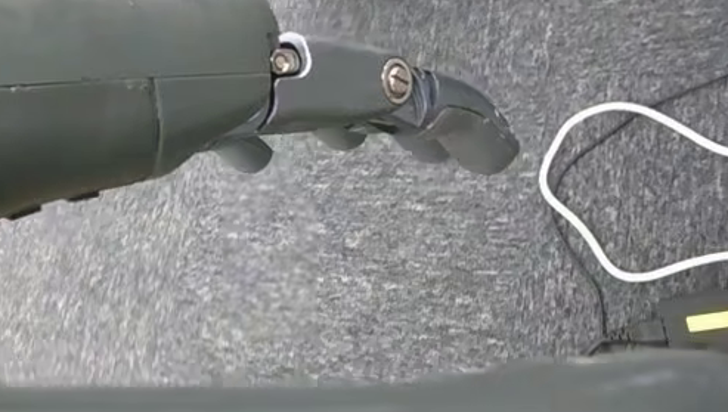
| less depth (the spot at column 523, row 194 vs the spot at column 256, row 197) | spot at column 523, row 194 |
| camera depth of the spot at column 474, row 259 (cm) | 53 |
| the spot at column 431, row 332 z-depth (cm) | 53 |
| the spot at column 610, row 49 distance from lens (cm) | 53 |
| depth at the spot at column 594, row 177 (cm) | 51 |
